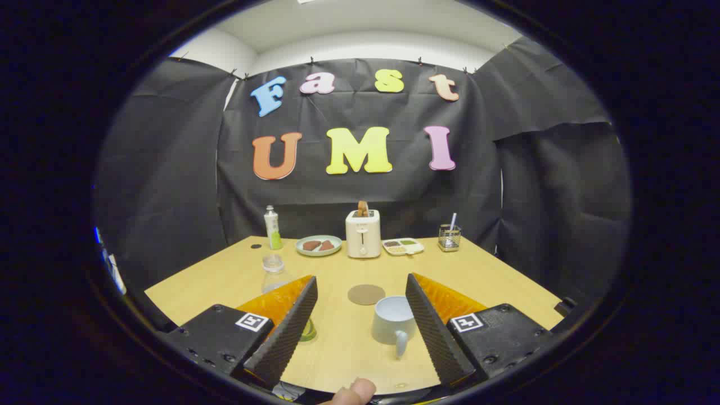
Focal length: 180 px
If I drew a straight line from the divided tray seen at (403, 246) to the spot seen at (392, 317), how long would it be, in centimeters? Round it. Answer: 51
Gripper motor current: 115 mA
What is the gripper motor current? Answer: The gripper motor current is 115 mA.
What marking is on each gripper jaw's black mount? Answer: a black-and-white square tag
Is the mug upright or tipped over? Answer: The mug is upright.
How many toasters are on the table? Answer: one
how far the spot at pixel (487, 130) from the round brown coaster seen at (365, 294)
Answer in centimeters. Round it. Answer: 130
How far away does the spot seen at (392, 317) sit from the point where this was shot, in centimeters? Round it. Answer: 21
